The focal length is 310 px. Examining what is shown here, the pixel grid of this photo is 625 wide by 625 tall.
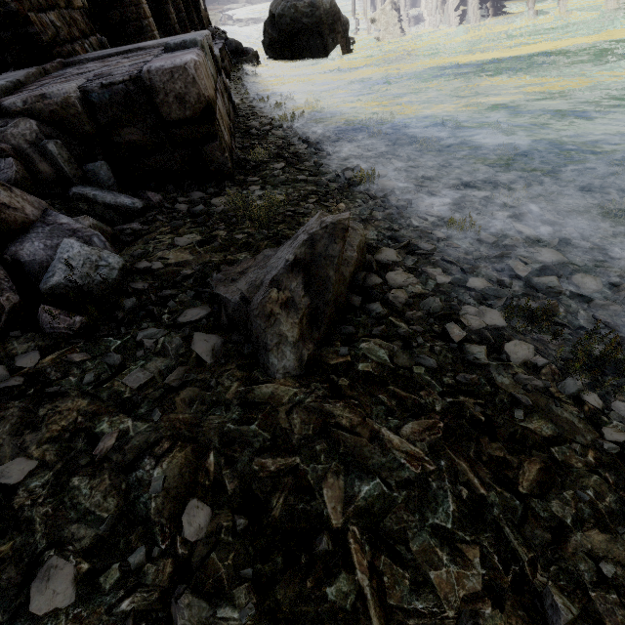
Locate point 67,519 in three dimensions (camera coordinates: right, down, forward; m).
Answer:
(-0.88, 0.74, 1.12)

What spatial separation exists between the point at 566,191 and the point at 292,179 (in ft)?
11.2

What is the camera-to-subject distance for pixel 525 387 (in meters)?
1.63

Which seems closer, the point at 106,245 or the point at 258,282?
the point at 258,282

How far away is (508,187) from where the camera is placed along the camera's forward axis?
12.8 feet

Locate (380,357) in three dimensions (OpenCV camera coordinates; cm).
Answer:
(38, 26, 177)

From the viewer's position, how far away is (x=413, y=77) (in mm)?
12031

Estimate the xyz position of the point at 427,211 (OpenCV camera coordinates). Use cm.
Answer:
(122, -108, 333)

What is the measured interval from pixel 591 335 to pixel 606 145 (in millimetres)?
5486

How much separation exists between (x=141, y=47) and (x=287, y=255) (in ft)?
17.7

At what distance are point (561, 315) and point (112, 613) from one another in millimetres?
2714

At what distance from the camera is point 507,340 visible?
1917 millimetres

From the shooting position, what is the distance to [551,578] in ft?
3.44

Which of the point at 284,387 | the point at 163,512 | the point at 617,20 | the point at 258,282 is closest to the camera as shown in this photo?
the point at 163,512

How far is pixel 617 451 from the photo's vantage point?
139cm

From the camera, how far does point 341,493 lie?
1.22 m

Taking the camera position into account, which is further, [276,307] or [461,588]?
[276,307]

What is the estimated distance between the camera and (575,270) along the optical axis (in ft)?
8.37

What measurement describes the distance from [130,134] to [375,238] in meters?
2.88

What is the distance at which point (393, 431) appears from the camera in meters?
1.43

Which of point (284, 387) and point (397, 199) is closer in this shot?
point (284, 387)

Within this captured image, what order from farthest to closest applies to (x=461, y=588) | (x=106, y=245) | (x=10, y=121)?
(x=10, y=121)
(x=106, y=245)
(x=461, y=588)

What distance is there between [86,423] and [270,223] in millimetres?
2234
